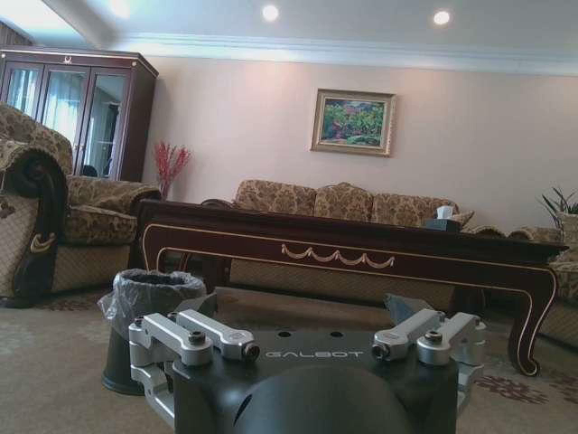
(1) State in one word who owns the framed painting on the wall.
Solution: Unknown
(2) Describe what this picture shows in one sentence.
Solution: A robot gripper points into a living room with patterned sofas and armchairs, a dark wooden table with gold trim, a lined trash bin, a glass-door cabinet and a framed painting on the wall.
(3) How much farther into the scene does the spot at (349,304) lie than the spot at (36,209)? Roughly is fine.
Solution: 1.1m.
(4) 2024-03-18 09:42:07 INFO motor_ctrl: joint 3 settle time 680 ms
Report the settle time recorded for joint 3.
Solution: 680 ms
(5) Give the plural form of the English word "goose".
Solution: Geese
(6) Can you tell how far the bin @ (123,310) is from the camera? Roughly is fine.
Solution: 0.8m.
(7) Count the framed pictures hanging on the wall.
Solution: One framed picture
